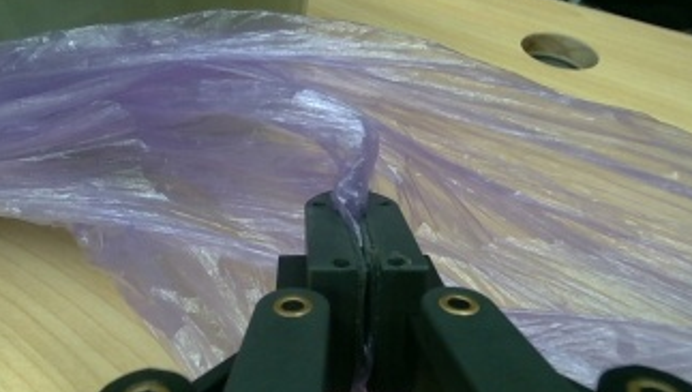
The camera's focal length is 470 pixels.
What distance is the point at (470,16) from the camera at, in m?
0.352 metres
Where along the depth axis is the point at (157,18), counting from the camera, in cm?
17.3 centimetres
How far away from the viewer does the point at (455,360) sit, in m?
0.060 metres
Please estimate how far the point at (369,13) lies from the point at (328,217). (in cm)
28.5 centimetres
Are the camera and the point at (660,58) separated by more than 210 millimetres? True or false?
True
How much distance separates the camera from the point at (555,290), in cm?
17.4 centimetres
